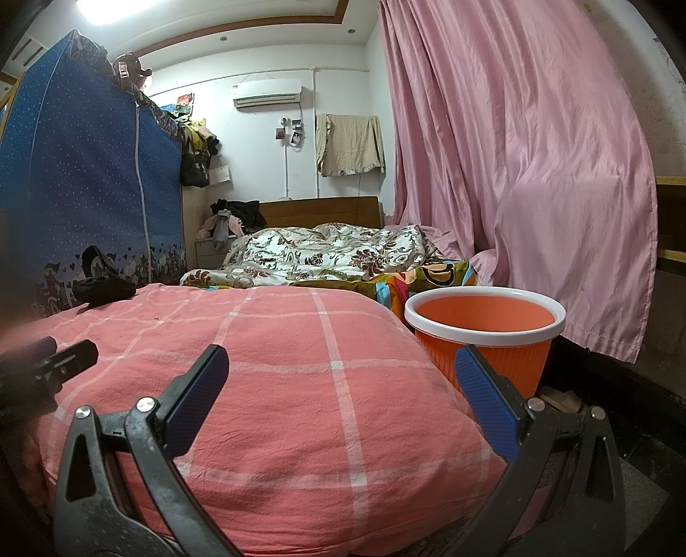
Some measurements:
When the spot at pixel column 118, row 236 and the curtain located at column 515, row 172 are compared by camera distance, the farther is the spot at pixel column 118, row 236.
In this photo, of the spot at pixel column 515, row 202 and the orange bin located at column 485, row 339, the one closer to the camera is the orange bin located at column 485, row 339.
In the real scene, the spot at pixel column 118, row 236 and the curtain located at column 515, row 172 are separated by 167.1 cm, point to point.
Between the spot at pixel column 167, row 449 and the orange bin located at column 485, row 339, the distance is 30.9 cm.
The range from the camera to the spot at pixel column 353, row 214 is 284.9 cm.
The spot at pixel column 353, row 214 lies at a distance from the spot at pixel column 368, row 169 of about 54.3 cm.
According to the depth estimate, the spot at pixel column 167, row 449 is 5.1 cm from the camera.
